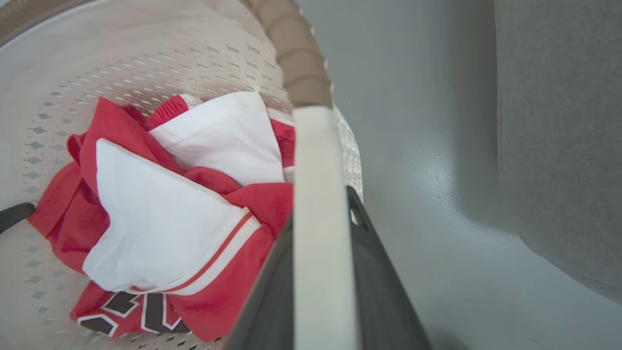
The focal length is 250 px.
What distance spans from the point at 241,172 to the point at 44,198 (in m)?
0.158

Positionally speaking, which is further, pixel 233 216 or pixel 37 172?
pixel 37 172

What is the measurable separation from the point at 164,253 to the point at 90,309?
0.083m

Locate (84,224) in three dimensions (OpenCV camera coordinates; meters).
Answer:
(-0.175, 0.038, 0.194)

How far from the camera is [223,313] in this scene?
0.179 metres

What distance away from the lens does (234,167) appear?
185mm

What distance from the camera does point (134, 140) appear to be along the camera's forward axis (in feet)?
0.560

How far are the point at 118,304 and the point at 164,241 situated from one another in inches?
2.97

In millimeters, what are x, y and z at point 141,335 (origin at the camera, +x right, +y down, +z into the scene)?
(-135, 129, 201)

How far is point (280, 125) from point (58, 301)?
0.228 meters

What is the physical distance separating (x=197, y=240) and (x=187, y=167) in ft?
0.182

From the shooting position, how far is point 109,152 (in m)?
0.165

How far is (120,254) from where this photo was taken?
180 mm

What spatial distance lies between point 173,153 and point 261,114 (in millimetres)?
70

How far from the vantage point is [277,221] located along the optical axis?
17.4 centimetres

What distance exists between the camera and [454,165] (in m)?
0.222

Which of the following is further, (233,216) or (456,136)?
(456,136)

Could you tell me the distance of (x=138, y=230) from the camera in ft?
0.575

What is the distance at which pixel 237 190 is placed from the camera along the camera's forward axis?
0.181 m

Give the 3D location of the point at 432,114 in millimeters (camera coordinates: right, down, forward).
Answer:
(109, -54, 219)

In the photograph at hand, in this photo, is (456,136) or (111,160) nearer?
(111,160)
